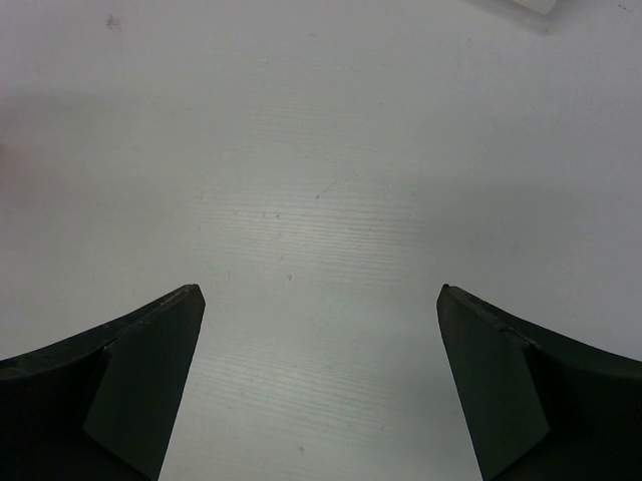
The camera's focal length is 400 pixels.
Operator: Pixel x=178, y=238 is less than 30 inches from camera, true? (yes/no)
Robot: Yes.
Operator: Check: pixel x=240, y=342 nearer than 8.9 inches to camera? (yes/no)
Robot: No.
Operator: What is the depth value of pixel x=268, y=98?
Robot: Looks like 13.2 inches.
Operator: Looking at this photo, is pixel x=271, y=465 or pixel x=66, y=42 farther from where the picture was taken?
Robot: I'd go with pixel x=66, y=42.
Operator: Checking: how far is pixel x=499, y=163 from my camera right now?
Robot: About 11.6 inches.
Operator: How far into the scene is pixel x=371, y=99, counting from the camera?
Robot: Roughly 12.5 inches.
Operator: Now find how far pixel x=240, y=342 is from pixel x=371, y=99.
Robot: I'd say 8.8 inches.
